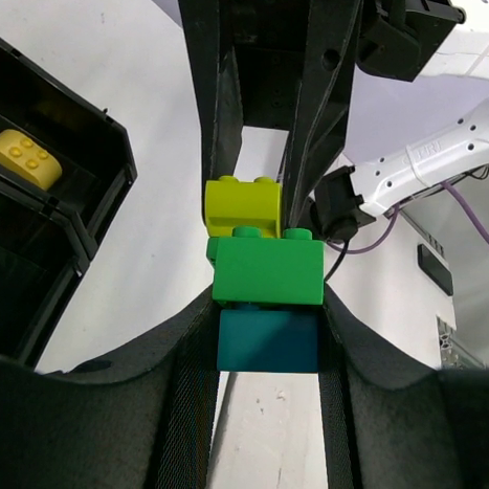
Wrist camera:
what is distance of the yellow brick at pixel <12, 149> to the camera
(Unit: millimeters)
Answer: About 363 mm
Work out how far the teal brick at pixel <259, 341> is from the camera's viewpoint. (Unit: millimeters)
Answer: About 117 mm
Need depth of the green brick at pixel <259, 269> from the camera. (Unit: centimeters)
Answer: About 11.2 cm
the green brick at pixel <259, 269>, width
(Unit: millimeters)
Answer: About 18 mm
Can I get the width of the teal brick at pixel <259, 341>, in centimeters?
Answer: About 1.7 cm
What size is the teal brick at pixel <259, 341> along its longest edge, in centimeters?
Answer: About 2.8 cm
